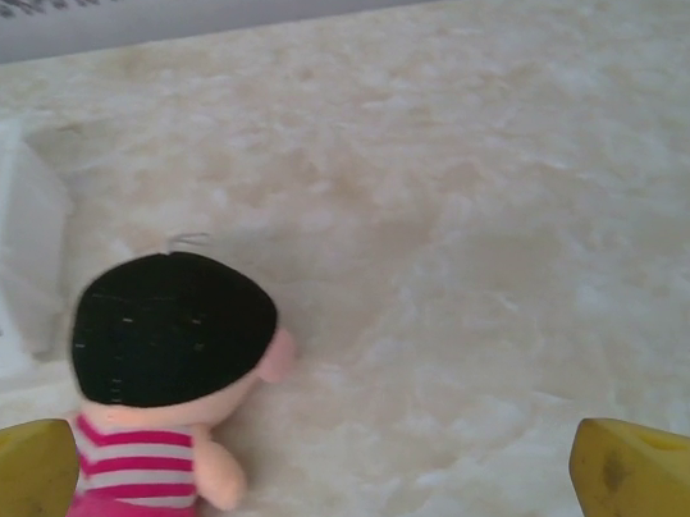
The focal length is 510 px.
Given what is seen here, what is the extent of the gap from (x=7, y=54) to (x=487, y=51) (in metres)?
0.51

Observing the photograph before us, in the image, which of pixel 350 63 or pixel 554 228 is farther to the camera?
pixel 350 63

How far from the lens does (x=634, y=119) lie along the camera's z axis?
387 mm

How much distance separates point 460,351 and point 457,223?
9.4 centimetres

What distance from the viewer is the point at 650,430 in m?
0.09

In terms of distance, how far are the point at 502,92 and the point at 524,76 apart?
2.6 centimetres

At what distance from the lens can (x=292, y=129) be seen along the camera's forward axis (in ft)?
1.39

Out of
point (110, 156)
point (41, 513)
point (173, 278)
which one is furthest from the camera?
point (110, 156)

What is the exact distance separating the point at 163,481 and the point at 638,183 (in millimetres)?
354

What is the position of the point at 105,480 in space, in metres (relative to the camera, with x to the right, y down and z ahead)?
(-0.111, 0.103, 0.228)

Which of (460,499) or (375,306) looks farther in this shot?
(375,306)

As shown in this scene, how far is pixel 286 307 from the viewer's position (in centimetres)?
34.0

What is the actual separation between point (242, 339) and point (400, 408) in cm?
10.4

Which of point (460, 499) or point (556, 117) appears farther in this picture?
point (556, 117)

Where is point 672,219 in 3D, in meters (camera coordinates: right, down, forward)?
(0.217, -0.026, 0.341)

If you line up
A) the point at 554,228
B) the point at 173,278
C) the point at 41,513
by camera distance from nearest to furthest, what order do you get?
the point at 41,513 < the point at 173,278 < the point at 554,228

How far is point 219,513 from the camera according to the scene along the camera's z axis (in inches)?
11.00

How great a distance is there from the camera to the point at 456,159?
0.39 metres

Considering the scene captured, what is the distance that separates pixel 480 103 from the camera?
414mm

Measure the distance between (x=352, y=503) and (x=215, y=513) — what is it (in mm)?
78

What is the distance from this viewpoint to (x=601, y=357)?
0.989 ft

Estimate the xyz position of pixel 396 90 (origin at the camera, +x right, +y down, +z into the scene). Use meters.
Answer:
(0.044, -0.144, 0.432)

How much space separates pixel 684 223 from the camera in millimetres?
339
